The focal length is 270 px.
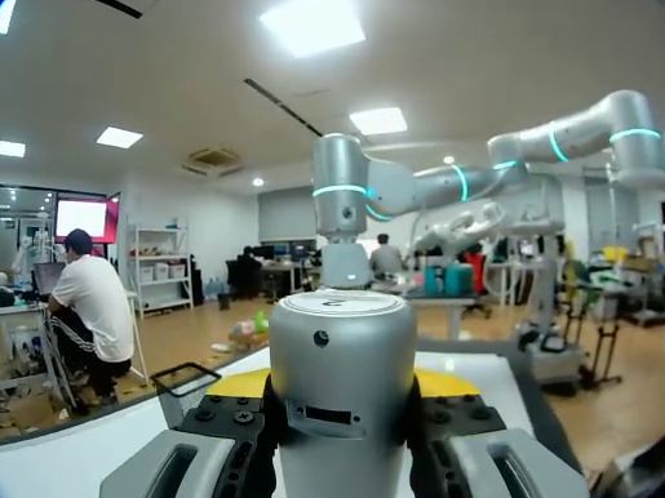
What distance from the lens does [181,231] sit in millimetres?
4586

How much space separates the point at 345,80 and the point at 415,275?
6.292ft

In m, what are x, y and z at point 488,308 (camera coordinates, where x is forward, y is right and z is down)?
(3.696, 2.423, 0.935)

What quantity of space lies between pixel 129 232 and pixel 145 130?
77.32 inches

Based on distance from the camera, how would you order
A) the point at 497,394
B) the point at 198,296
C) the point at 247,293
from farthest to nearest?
the point at 247,293 > the point at 198,296 > the point at 497,394

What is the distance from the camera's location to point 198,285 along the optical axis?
191.10 inches

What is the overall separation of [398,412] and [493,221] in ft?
4.93

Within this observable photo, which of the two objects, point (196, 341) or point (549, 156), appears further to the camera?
point (196, 341)

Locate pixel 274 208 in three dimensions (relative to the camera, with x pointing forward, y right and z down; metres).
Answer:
(5.945, -1.292, -0.901)

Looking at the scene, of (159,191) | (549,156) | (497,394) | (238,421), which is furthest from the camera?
(159,191)

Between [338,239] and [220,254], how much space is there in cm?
555.0

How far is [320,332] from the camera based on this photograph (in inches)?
2.86

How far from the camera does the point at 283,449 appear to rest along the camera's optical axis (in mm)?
79

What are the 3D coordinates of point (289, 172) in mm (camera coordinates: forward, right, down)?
(4929, -802, -1430)

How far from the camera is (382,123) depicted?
3.16m

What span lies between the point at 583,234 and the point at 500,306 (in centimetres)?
194.6

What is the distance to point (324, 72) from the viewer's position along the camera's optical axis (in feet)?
7.04

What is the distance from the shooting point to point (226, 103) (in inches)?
99.53

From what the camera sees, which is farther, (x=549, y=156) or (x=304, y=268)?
(x=304, y=268)

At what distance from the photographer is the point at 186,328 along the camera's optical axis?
327.6cm

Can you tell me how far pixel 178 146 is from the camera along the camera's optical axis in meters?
3.39

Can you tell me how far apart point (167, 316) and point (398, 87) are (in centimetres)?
456.6
